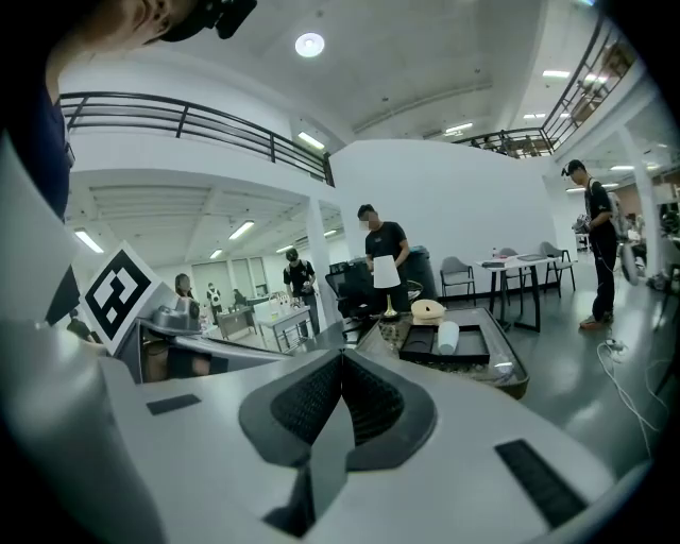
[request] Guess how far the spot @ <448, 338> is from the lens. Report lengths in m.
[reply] 0.47 m.
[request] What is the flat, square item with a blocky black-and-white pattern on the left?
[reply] It is a printed visual marker, like the ones cameras use for tracking.
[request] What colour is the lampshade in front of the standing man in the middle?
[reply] White
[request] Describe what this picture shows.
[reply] A fisheye view past a gripper's jaws shows a large indoor room where several people stand around tables, with a lamp and other items on a table ahead.
